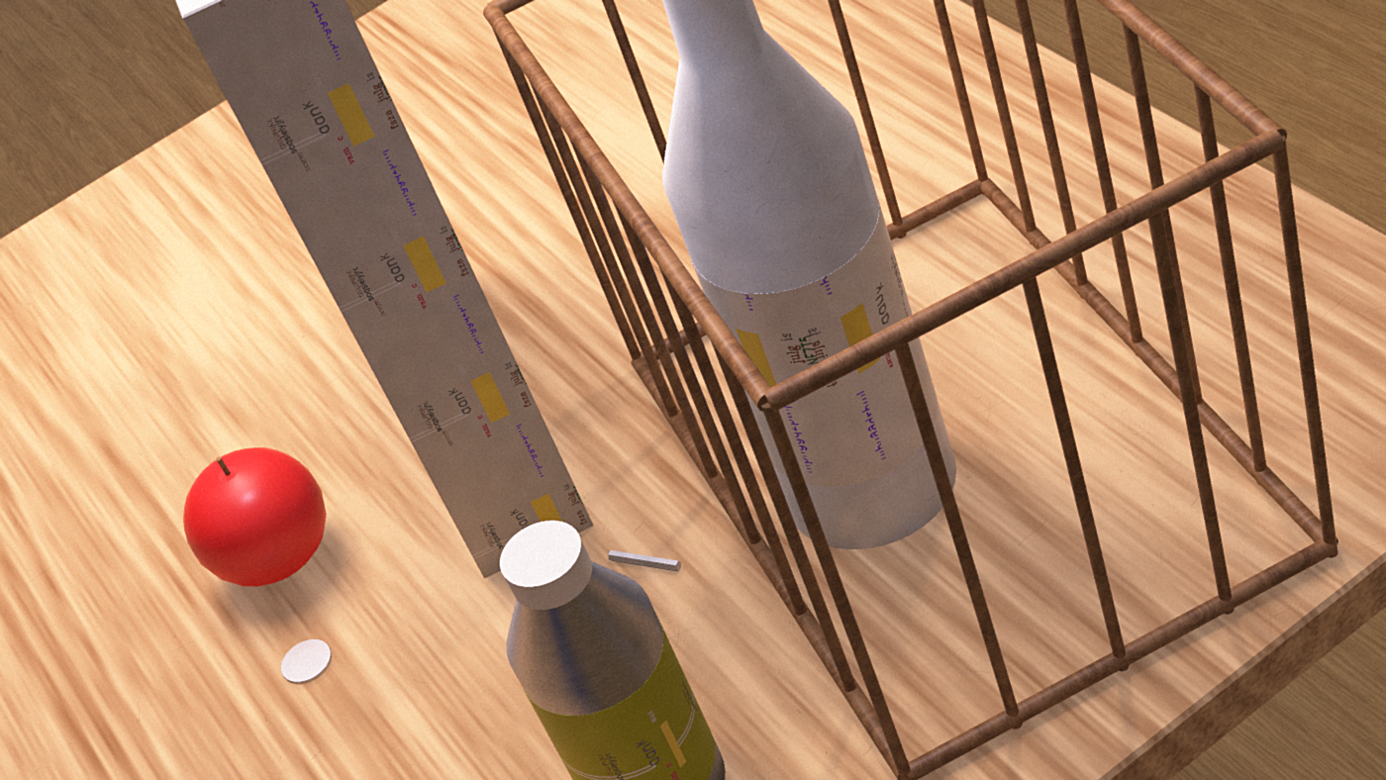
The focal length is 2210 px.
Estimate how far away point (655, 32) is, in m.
1.244
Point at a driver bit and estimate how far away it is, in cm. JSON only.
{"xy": [644, 560], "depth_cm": 95.3}
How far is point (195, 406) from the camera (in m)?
1.123
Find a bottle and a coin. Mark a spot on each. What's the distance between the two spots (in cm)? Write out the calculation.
Bottle: at (600, 665), depth ≈ 78.4 cm
Coin: at (306, 661), depth ≈ 97.1 cm
Gap across the image ≈ 13.9 cm
Depth gap = 97.1 − 78.4 = 18.7 cm
Straight-line distance = √(gap across the image² + depth gap²) = √(13.9² + 18.7²) = 23.3 cm
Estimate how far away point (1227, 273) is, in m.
0.813
